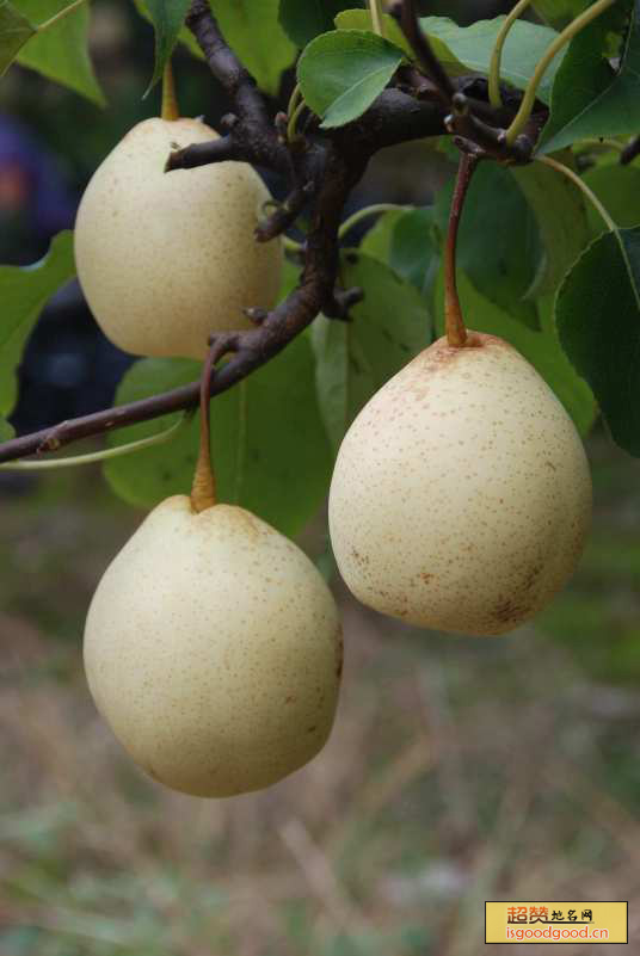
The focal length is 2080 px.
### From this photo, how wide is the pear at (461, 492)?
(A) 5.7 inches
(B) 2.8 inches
B

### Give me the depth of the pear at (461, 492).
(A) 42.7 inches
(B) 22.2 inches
B

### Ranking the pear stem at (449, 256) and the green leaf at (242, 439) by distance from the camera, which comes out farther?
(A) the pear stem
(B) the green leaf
B

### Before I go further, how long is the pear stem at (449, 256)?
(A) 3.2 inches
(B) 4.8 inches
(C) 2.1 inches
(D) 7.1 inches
C

